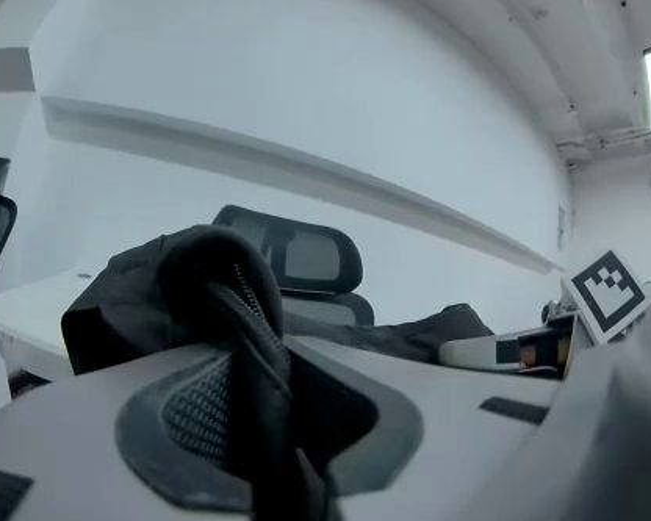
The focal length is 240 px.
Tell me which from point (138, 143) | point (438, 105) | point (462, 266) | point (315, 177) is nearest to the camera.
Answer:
point (138, 143)

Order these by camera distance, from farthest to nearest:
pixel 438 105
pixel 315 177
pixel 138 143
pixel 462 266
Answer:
pixel 462 266, pixel 438 105, pixel 315 177, pixel 138 143

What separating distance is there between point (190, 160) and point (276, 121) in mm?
394

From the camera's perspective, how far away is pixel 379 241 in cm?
127.0

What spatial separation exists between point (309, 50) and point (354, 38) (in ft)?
1.034

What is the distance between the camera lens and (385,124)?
3.452ft

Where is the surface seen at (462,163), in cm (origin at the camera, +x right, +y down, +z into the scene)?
(86.5, -55.2, 135.3)

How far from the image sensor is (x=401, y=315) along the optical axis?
1.418 metres

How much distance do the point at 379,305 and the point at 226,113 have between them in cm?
119.4

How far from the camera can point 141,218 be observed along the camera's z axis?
0.734m

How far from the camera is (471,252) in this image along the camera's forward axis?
169.0cm

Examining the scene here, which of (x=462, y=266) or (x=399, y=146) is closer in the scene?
(x=399, y=146)

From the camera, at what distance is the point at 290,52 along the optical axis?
2.587 ft

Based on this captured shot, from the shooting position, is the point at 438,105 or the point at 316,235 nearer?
the point at 316,235

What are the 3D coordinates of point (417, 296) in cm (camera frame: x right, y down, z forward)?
(55.0, 21.9, 145.7)

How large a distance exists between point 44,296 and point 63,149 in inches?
26.05

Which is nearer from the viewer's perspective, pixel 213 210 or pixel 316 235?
pixel 316 235

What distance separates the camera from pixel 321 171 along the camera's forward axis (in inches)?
41.38

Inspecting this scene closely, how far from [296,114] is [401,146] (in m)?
0.559

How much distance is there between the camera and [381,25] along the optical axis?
0.996 metres

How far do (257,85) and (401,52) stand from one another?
3.069 ft

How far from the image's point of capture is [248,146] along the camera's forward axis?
868 mm

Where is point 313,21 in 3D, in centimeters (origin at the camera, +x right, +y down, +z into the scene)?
(2.8, -114.4, 81.4)
